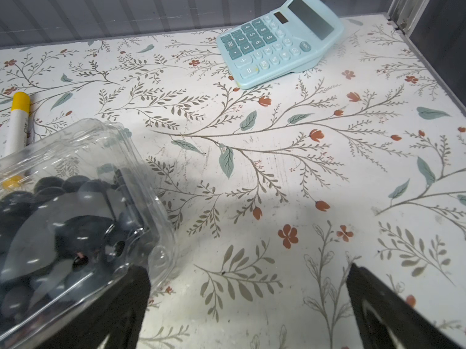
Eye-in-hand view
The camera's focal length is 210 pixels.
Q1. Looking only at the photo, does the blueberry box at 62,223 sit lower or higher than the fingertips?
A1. Higher.

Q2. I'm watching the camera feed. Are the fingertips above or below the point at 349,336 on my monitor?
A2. Above.

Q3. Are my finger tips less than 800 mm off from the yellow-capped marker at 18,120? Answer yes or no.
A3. Yes.

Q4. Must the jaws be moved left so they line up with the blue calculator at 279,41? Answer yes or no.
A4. No.

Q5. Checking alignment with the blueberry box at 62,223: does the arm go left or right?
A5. Left.

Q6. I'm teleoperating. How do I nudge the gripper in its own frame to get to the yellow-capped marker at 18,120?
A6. 273 mm left / 20 mm up / 169 mm forward.

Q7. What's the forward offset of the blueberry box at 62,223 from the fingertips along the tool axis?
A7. 24 mm.

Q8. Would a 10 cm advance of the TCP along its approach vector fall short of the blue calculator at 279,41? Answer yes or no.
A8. Yes.

